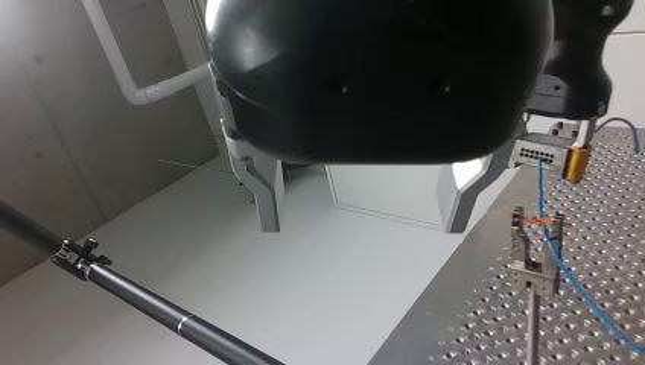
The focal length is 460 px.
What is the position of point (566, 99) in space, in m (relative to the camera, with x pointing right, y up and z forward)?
(0.182, 0.070, 0.351)

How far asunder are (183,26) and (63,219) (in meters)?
1.09

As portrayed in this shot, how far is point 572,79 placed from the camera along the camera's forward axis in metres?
0.34

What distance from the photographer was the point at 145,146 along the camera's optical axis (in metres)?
2.36

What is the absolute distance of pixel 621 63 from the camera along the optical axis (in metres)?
0.97

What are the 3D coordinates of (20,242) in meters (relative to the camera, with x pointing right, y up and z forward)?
(-1.299, -0.213, 1.971)

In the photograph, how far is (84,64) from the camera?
2055 mm

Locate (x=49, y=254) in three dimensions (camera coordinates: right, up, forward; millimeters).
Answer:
(-427, -96, 716)

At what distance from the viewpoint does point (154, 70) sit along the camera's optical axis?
2.36 metres

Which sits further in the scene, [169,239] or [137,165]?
[137,165]

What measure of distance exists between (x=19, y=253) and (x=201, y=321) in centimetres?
182.1

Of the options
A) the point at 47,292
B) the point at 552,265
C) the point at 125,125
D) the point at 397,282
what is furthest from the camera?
the point at 125,125

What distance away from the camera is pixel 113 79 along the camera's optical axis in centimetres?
217.3

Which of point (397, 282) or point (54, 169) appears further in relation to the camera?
point (54, 169)

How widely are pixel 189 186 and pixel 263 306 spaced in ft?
3.76

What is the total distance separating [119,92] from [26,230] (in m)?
1.71

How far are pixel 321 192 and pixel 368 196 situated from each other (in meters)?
0.35

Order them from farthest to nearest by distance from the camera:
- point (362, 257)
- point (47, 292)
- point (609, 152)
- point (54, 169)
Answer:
point (54, 169)
point (47, 292)
point (362, 257)
point (609, 152)

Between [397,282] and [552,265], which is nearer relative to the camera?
[552,265]

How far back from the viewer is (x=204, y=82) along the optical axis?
97.10 inches

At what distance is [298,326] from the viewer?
1431mm

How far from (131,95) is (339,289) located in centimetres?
96.5

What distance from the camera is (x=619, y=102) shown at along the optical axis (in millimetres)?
1006
